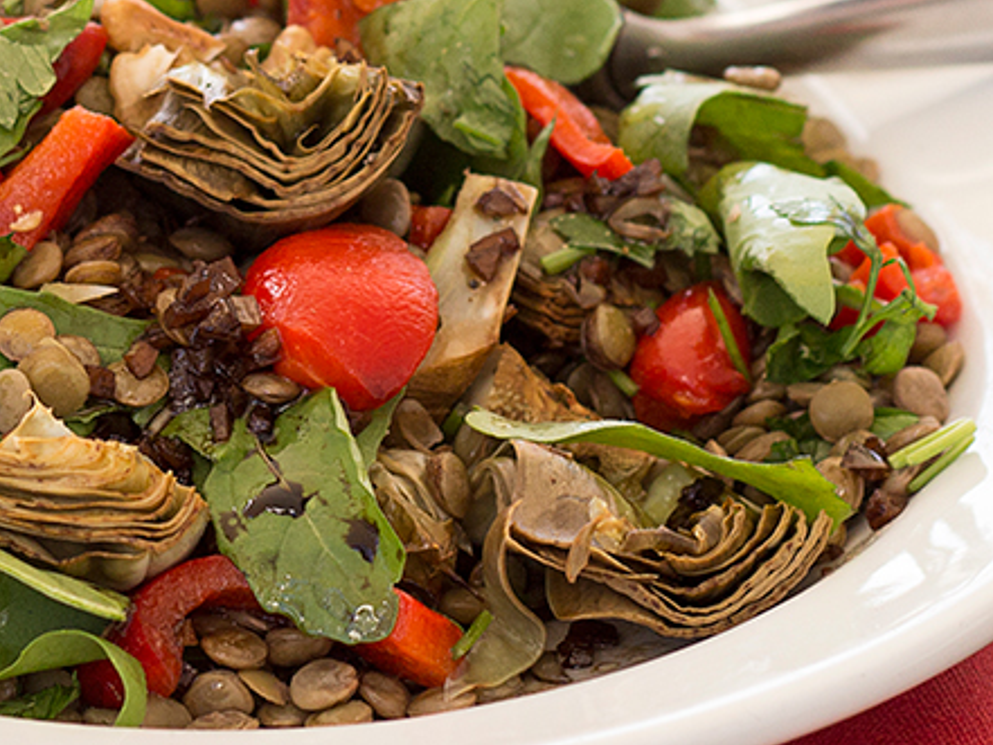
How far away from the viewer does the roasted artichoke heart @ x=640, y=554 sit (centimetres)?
About 49.2 centimetres
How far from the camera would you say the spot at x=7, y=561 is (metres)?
About 0.483 metres
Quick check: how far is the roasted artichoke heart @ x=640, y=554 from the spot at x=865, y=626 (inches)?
About 1.2 inches
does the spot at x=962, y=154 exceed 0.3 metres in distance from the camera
Yes
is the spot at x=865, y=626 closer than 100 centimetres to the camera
Yes
